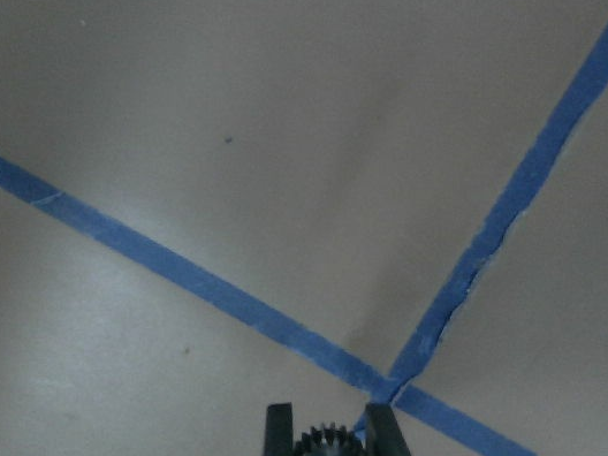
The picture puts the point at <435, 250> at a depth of 18.2 centimeters.
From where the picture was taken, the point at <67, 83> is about 18.5 centimeters away.
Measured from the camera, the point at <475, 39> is 17.4 centimeters away.
